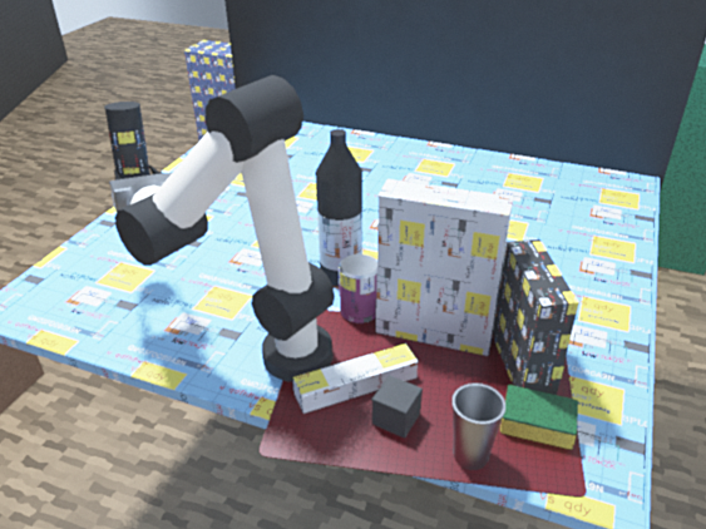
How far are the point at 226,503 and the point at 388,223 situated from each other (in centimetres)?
129.4

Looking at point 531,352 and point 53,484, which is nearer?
point 531,352

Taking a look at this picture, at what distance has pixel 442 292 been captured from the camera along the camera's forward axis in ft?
3.531

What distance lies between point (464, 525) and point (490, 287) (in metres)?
1.125

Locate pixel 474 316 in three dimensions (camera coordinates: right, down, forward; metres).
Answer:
(0.203, 0.087, 1.083)

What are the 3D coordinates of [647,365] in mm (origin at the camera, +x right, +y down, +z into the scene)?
(501, 171, 1104)

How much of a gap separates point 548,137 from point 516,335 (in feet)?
2.727

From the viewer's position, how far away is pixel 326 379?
1.030 metres

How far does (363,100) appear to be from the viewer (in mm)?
1832

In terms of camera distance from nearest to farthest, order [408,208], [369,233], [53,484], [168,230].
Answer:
1. [168,230]
2. [408,208]
3. [369,233]
4. [53,484]

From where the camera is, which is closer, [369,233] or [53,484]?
[369,233]

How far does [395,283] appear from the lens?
109.7 cm

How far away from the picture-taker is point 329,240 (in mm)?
1229

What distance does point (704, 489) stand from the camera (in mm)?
1986

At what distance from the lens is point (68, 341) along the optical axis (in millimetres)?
1166

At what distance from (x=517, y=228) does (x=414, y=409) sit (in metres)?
0.625

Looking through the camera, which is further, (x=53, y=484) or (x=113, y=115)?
(x=53, y=484)

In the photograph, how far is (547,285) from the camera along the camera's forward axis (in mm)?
956

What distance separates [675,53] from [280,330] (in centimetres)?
112.4

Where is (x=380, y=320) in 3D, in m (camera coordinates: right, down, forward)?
(0.049, 0.099, 1.154)

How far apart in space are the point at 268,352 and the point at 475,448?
37.7 centimetres

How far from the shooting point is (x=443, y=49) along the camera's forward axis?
1.666 metres

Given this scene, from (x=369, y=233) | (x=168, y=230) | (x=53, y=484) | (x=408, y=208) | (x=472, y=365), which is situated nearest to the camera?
(x=168, y=230)
